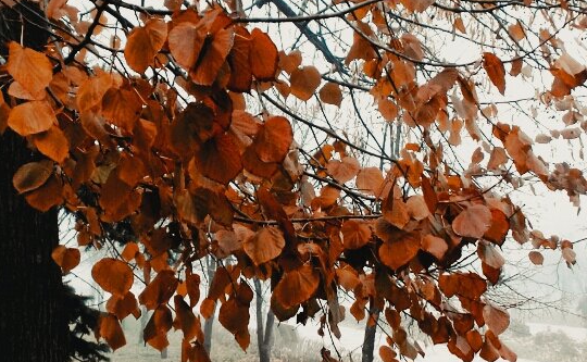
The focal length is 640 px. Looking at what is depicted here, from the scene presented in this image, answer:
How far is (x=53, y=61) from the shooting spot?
1.78m

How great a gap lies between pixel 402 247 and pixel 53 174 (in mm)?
893

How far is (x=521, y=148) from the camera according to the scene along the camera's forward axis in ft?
5.89

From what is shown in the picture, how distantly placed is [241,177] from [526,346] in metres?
40.0

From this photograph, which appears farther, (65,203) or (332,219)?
(65,203)

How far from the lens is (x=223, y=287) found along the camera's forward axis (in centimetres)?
156

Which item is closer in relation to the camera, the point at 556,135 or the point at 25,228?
the point at 556,135

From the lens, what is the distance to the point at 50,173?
1.50 meters

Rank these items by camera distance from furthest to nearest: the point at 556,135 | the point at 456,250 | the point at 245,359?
the point at 245,359 > the point at 556,135 > the point at 456,250

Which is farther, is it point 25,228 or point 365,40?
point 25,228

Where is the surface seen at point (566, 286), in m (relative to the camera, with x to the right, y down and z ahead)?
(26.67, 10.43, 66.18)

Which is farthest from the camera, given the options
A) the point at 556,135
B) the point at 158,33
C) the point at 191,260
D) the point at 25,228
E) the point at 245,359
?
the point at 245,359

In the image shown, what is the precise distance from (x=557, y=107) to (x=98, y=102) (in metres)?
1.71

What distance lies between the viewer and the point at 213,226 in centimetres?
178

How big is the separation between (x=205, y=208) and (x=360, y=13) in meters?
1.03

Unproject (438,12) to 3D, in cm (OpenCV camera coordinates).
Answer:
(72, -86, 336)

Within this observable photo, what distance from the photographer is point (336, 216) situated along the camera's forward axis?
167 cm

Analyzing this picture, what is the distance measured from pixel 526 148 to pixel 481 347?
55cm

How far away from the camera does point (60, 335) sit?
278 centimetres

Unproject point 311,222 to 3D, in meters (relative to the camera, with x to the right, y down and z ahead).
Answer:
(0.04, 0.11, 1.66)

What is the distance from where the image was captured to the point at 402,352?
6.28ft

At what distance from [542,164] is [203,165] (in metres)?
1.14

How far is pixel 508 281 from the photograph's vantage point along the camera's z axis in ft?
24.1
